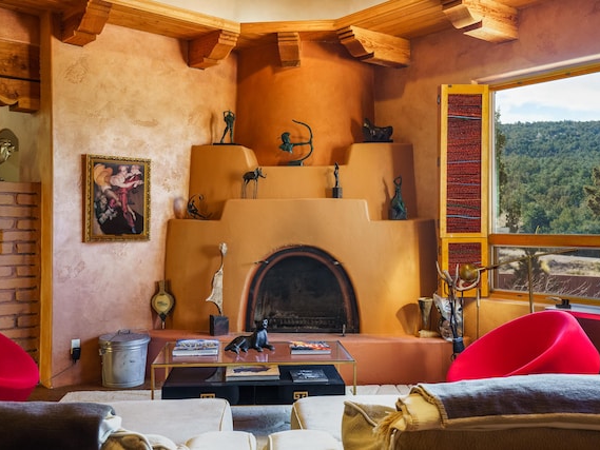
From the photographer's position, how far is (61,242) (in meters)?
4.97

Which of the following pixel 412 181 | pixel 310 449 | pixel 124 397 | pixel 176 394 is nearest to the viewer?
pixel 310 449

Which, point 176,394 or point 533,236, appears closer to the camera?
point 176,394

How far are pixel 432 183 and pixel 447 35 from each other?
1.37 meters

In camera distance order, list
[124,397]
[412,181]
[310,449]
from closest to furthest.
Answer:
[310,449] < [124,397] < [412,181]

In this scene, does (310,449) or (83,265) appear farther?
(83,265)

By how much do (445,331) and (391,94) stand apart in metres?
2.41

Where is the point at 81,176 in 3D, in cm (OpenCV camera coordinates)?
(-187, -41, 509)

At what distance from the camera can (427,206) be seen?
18.4 ft

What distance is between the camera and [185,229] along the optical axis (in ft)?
18.1

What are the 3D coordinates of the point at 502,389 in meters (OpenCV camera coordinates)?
(0.44, 0.35, 1.28)

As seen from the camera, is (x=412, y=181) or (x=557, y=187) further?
(x=412, y=181)

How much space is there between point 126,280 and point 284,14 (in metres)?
2.90

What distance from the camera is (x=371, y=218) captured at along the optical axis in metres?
5.59

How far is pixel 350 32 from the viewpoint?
5.37m

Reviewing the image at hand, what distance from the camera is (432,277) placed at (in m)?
5.42

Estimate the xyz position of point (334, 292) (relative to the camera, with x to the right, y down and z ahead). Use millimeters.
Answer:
(321, 623, 5492)

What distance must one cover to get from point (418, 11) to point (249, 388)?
11.0 ft

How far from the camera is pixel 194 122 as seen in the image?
227 inches

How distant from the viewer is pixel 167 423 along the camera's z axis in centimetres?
245

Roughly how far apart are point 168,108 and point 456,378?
3602mm

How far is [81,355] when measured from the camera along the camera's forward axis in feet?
16.7

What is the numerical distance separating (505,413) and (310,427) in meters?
1.25
